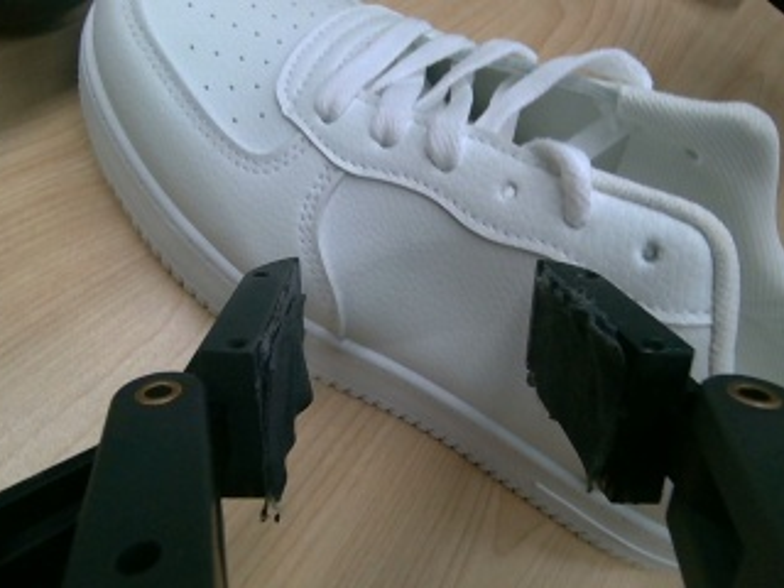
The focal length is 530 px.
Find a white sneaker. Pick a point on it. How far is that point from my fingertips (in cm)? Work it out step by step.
Where the fingertips would meet: pixel (412, 303), depth ~ 11.2 cm
White sneaker: pixel (317, 131), depth ~ 13.4 cm
Ahead = object depth - fingertip depth = 13.4 - 11.2 = 2.2 cm
Right of the fingertips ~ -2.2 cm
Down from the fingertips ~ -4.3 cm
Distance = sqrt(ahead**2 + right**2 + down**2) = sqrt(2.2**2 + (-2.2)**2 + (-4.3)**2) = 5.3 cm
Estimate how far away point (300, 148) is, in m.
0.14
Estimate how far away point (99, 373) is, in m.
0.15
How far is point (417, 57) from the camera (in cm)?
14.0
